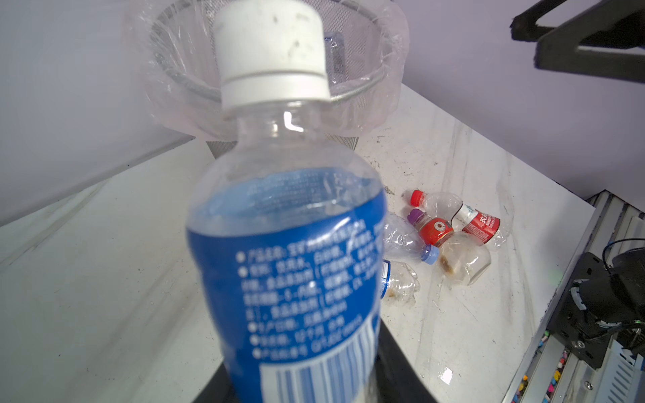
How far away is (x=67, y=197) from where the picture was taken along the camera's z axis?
0.440 meters

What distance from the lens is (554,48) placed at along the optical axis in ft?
0.395

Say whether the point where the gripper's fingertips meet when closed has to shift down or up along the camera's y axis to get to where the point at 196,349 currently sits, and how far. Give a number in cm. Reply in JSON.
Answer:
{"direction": "down", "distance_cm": 15.4}

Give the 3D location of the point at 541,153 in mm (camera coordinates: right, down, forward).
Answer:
(595, -109, 599)

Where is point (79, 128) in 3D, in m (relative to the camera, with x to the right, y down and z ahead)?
(-0.437, -0.119, 0.417)

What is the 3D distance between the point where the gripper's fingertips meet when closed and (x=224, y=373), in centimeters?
3.9

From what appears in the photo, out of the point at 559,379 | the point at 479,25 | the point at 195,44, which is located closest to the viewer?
the point at 195,44

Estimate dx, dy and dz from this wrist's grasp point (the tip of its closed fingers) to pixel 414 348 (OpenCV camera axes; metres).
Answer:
(0.150, 0.164, 0.252)

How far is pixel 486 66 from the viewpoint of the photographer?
1.965 feet

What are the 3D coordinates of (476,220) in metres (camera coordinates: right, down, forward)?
(0.285, 0.037, 0.403)

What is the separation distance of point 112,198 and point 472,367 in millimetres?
686

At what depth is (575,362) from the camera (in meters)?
0.352

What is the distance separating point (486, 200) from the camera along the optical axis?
50.4 centimetres

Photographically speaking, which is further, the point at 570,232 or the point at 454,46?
the point at 454,46

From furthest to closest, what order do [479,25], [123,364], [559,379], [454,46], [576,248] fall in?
1. [454,46]
2. [479,25]
3. [576,248]
4. [559,379]
5. [123,364]

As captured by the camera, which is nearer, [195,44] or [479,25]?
[195,44]

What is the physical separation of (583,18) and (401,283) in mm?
334

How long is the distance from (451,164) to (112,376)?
72.2 centimetres

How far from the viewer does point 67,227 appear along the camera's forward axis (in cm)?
40.9

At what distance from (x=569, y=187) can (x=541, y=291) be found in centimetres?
36.1

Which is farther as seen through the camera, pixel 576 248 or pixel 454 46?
pixel 454 46

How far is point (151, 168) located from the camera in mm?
490

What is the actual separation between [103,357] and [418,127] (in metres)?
0.758

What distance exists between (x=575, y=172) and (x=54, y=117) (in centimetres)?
111.2

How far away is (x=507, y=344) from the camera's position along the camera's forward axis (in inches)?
14.07

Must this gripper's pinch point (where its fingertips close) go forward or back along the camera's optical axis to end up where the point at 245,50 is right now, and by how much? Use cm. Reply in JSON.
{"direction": "back", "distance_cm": 4.0}

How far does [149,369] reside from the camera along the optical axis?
0.313m
